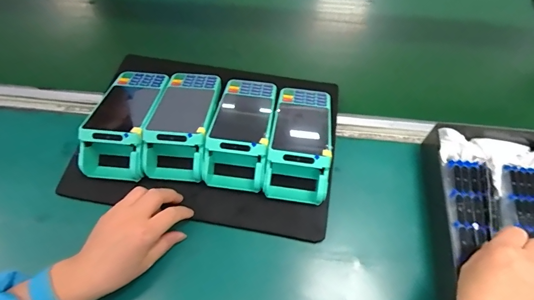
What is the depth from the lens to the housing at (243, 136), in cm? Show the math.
Edges: (246, 80), (230, 189)
True size across the view: about 14.4 cm
Size in pixels = sqrt((246 - 230)^2 + (189 - 80)^2) = 110 px
Focal length: about 340 px
Distance = focal length * true size / size in pixels = 340 * 14.4 / 110 = 44.5 cm
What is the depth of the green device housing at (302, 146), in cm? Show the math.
Edges: (307, 89), (292, 201)
True size across the view: about 14.7 cm
Size in pixels = sqrt((307 - 292)^2 + (201 - 89)^2) = 113 px
Distance = focal length * true size / size in pixels = 340 * 14.7 / 113 = 44.2 cm
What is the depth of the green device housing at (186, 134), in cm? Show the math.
Edges: (189, 73), (167, 179)
True size across the view: about 14.3 cm
Size in pixels = sqrt((189 - 167)^2 + (179 - 73)^2) = 108 px
Distance = focal length * true size / size in pixels = 340 * 14.3 / 108 = 45.0 cm
